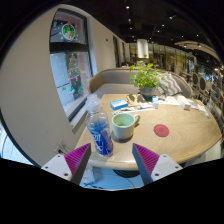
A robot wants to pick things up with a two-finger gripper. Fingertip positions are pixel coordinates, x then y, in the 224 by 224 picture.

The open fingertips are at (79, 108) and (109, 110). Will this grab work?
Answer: Yes

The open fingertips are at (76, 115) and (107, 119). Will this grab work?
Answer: No

